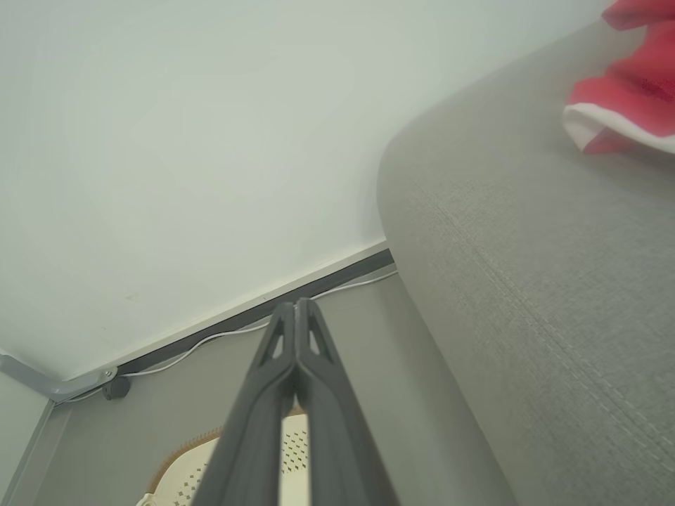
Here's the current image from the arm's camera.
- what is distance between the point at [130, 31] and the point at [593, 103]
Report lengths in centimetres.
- Around 56.1 centimetres.
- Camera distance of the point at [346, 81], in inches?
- Around 23.1 inches.
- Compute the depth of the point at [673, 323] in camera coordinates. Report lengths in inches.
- Around 6.8 inches.
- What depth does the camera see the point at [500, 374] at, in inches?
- Around 9.7 inches.
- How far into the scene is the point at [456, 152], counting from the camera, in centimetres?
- Around 36.8 centimetres.
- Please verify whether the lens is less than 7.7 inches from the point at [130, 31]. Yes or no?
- No.
